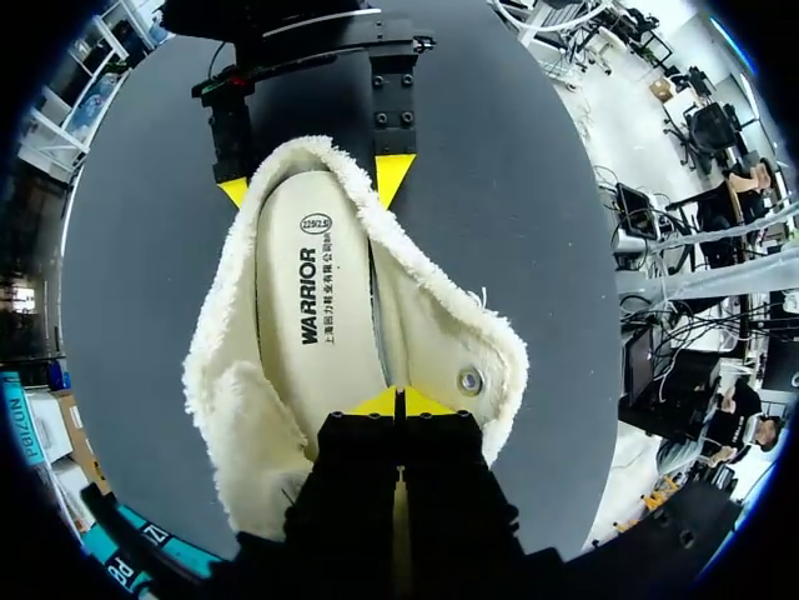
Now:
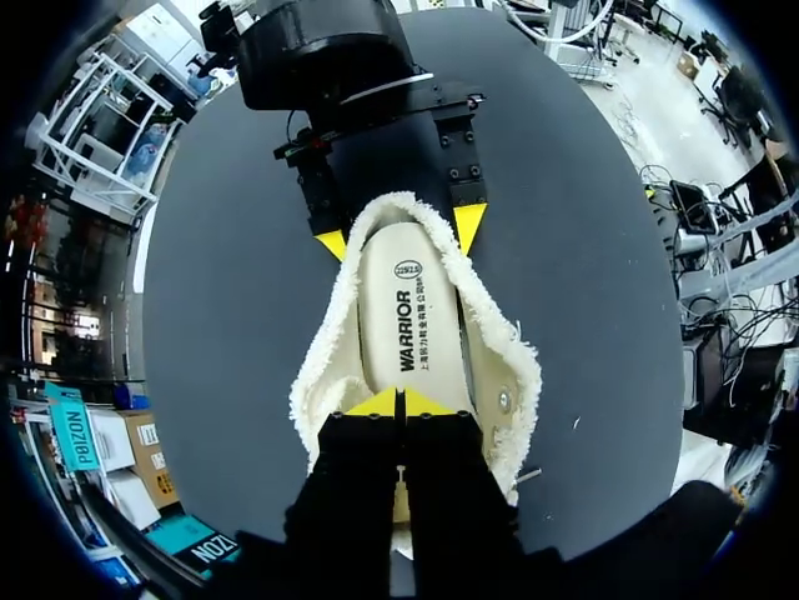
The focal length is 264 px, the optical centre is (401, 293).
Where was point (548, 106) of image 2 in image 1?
[506, 79]
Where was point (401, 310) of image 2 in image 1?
[304, 271]
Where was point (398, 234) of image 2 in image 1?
[308, 183]
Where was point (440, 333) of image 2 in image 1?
[347, 299]
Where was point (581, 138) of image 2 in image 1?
[535, 114]
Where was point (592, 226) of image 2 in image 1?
[536, 202]
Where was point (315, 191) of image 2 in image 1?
[224, 133]
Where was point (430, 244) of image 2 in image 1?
[342, 195]
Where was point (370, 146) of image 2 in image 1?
[300, 95]
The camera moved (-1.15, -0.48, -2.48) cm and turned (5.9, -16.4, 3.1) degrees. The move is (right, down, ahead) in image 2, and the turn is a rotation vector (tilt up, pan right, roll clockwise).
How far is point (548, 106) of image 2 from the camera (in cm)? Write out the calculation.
Same point in image 1: (506, 79)
Lens distortion: too large to triangulate
Depth by eye ≈ 18.8 cm
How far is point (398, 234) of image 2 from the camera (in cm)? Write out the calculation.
Same point in image 1: (308, 183)
Lens distortion: too large to triangulate
Depth by eye ≈ 16.8 cm
